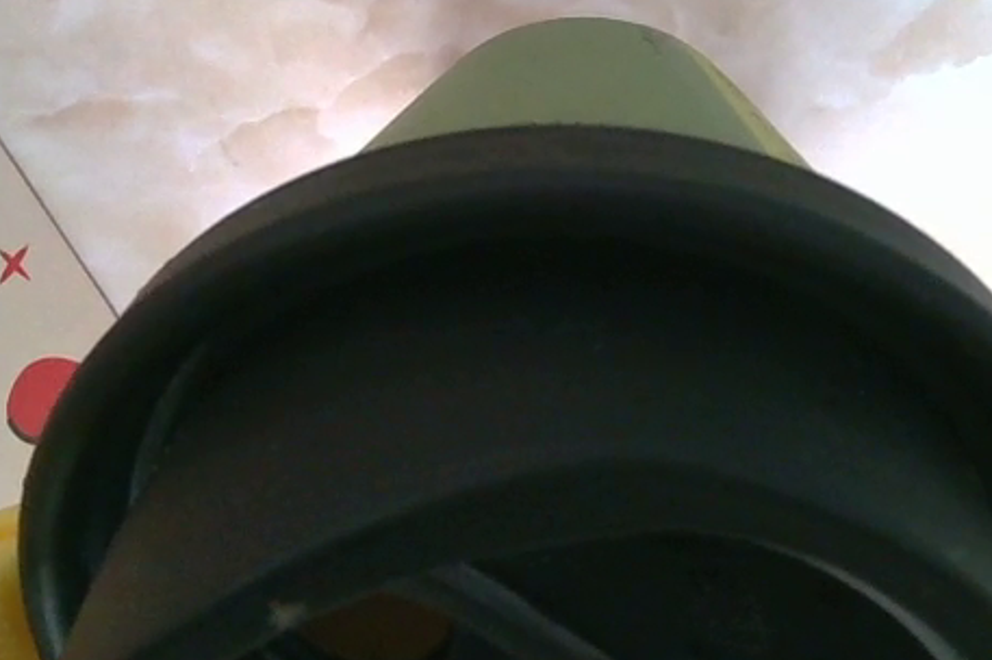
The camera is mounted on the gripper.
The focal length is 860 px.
how far to strafe and how far to raise or lower to aim at the black lid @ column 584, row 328 1 millimetre right, 40 millimetres up
